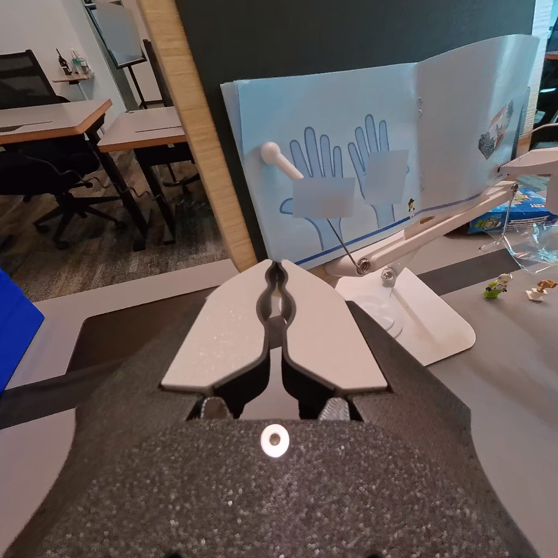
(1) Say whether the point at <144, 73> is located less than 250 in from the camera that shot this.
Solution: Yes
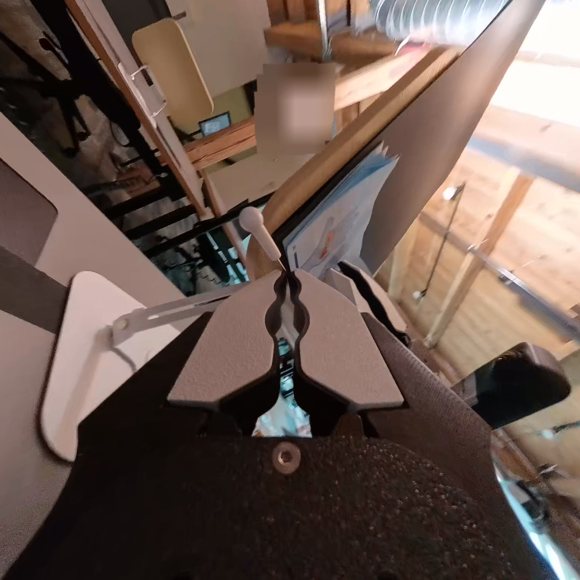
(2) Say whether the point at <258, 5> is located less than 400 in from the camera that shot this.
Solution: Yes
